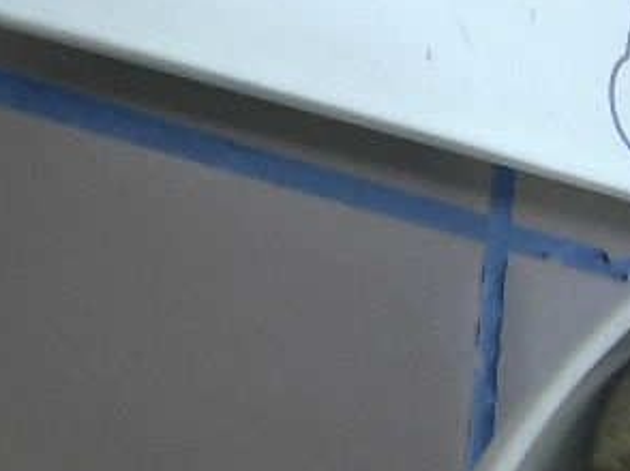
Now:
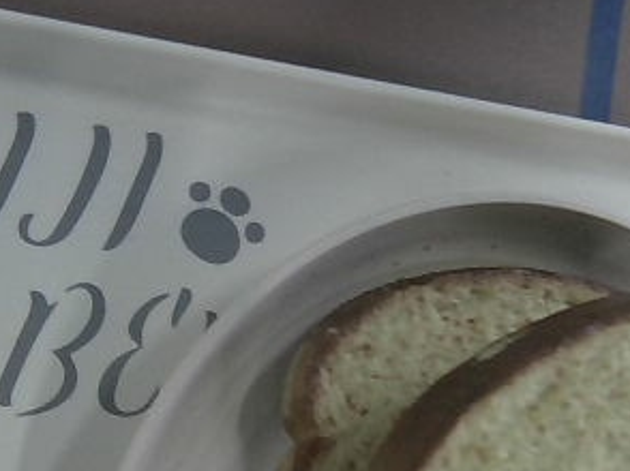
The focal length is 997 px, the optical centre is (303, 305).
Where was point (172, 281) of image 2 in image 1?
out of view
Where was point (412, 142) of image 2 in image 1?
out of view
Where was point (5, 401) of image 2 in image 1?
out of view
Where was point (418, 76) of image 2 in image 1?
out of view
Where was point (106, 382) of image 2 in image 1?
out of view
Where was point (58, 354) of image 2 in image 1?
out of view
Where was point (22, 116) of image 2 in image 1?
out of view
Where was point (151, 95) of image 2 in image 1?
out of view
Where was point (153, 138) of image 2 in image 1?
out of view
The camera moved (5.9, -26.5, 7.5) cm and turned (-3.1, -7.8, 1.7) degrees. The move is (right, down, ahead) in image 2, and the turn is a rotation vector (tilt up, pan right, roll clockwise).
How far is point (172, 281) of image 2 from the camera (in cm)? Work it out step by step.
In image 1: out of view, so can't triangulate
Depth by eye ≈ 24.3 cm
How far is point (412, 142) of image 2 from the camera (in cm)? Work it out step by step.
In image 1: out of view, so can't triangulate
Depth by eye ≈ 26.7 cm
